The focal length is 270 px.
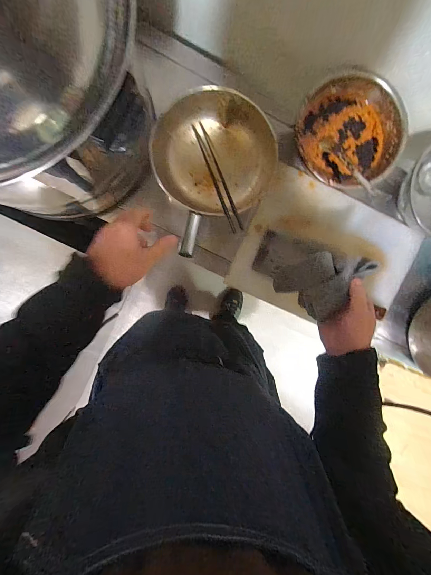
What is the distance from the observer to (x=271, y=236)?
1.954 feet

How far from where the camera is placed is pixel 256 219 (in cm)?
59.0

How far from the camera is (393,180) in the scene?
1.802 ft

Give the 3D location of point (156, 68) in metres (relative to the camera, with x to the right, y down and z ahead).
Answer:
(-0.123, -0.459, 0.562)

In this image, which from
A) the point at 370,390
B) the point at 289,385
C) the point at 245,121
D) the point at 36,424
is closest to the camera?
the point at 36,424

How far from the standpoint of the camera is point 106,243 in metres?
0.348

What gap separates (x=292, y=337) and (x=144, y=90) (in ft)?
4.542

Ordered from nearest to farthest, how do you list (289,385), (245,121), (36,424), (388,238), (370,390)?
1. (36,424)
2. (370,390)
3. (245,121)
4. (388,238)
5. (289,385)

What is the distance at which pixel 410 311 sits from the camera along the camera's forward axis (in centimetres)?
63.3

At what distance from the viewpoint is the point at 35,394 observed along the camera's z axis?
0.335 m

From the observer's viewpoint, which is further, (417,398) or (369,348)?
(417,398)

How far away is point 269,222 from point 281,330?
113.8 cm

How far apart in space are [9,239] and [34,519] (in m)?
0.655

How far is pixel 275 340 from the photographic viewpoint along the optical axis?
64.42 inches

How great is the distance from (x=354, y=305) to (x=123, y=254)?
0.356 m

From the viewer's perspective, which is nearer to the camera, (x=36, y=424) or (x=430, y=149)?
(x=36, y=424)

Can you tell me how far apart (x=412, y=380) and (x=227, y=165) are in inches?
71.32

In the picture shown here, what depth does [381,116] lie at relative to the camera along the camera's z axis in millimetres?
534

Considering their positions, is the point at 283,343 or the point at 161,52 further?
the point at 283,343

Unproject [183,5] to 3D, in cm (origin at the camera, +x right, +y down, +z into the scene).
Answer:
(-6.3, -54.9, 52.2)

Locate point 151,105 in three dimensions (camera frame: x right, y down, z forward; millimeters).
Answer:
(-133, -375, 555)

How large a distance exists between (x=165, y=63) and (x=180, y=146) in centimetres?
17.8

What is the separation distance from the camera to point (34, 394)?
0.334 metres
